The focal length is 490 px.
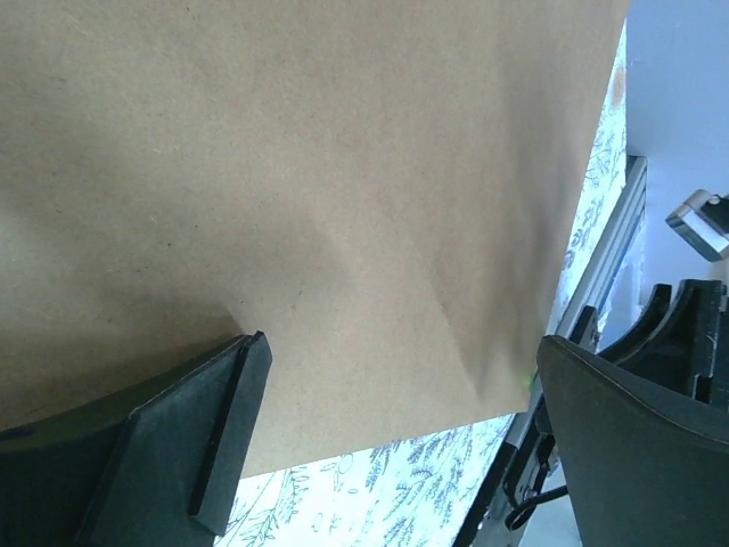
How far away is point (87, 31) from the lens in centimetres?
10.6

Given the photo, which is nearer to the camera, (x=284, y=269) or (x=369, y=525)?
(x=284, y=269)

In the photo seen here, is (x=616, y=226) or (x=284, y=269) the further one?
(x=616, y=226)

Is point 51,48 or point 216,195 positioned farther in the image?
point 216,195

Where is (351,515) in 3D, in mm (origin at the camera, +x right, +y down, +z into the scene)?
(-6, 110, 223)

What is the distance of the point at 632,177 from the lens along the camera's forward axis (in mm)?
537

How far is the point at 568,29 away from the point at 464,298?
184 mm

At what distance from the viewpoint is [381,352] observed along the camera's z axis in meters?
0.211

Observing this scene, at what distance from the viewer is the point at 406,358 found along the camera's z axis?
229mm

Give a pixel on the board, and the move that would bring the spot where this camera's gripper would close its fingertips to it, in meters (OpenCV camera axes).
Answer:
(263, 171), offset (-0.040, -0.050, -0.002)

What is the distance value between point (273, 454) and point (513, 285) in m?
0.196

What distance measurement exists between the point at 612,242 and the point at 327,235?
0.430 metres

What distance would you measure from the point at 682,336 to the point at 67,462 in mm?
275

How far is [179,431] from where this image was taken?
0.098m

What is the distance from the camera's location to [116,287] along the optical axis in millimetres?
122

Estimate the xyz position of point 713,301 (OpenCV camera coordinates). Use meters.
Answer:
(0.181, 0.014, 0.238)

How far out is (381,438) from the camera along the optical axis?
226 millimetres

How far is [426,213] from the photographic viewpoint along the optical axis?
0.216 metres
